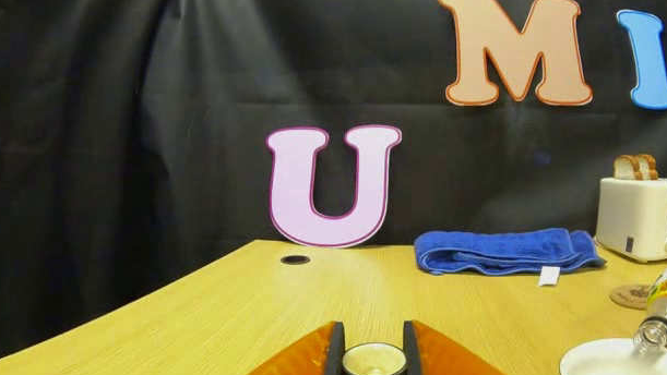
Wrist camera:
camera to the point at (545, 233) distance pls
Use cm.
57.3 centimeters
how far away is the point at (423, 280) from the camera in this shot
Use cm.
49.3 centimeters
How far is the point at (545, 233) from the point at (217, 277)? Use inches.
23.0 inches
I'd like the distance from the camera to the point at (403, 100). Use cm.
71.0 centimeters
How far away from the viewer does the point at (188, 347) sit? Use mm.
275 millimeters
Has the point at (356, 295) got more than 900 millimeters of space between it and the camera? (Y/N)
N
